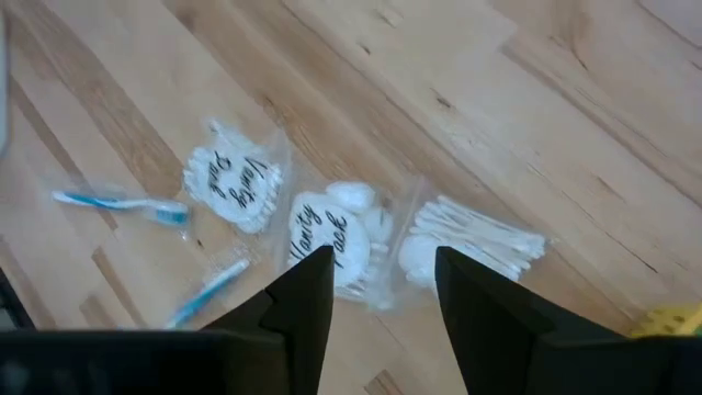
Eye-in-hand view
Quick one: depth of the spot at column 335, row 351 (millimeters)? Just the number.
269
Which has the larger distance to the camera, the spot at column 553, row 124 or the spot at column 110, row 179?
spot at column 110, row 179
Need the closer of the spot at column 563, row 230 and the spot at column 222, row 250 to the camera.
spot at column 563, row 230
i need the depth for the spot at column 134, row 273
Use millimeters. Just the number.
325
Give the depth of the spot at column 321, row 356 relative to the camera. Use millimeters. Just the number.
88
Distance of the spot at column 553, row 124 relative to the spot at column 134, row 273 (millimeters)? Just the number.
369
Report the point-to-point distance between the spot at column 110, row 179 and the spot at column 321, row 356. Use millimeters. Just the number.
346
